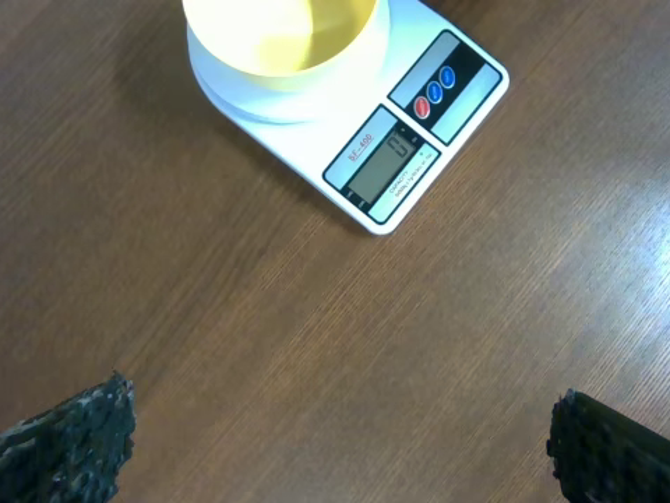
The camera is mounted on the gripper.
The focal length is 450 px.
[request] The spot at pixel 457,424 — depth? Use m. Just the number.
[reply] 0.306
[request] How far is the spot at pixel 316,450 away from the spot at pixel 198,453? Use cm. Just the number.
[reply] 8.2
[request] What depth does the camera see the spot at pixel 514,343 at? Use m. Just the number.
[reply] 0.310
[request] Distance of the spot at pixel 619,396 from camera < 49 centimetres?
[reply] Yes
